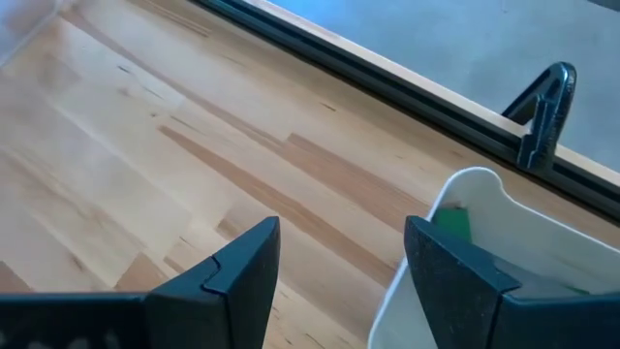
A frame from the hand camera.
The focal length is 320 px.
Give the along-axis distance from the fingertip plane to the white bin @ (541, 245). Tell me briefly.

Estimated 10.5 centimeters.

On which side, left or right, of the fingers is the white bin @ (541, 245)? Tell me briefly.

From what I can see, right.

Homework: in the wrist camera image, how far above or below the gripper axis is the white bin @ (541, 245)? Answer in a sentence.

Moving 7.6 centimeters down aligns it.

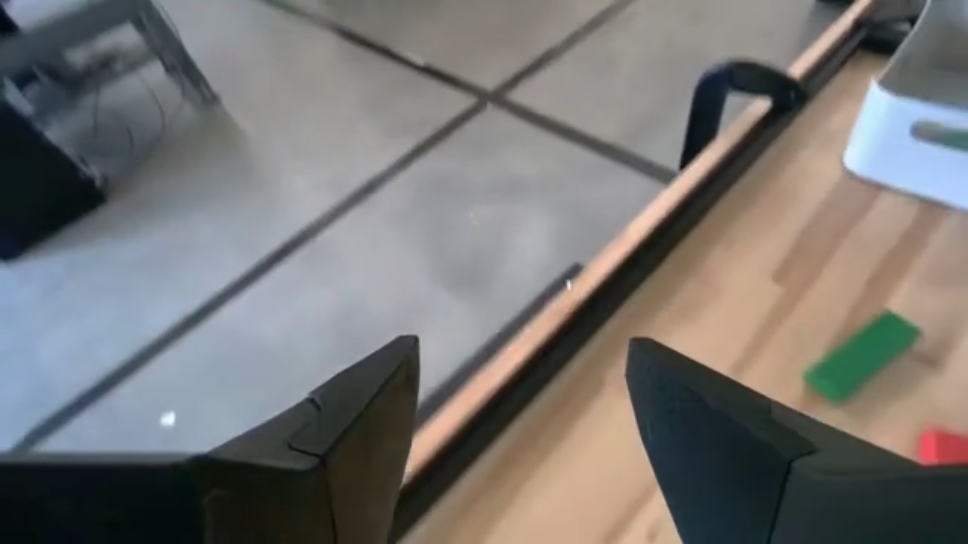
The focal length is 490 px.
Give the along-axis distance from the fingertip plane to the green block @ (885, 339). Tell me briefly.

Estimated 18.9 centimeters.

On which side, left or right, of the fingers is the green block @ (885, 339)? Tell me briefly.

From what I can see, right.

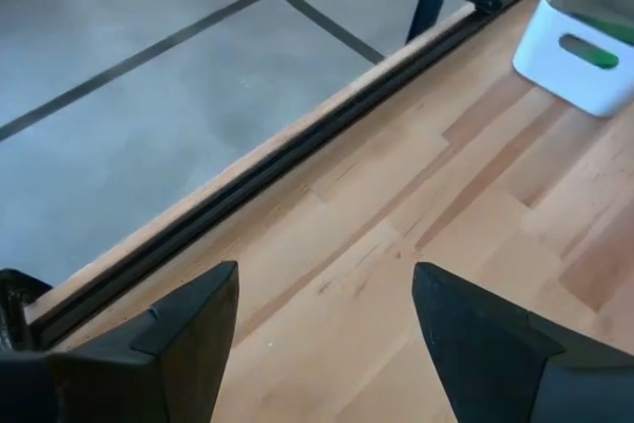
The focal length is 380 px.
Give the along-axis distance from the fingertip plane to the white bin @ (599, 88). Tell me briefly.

Estimated 31.3 centimeters.

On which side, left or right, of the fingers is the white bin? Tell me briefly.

From what I can see, right.

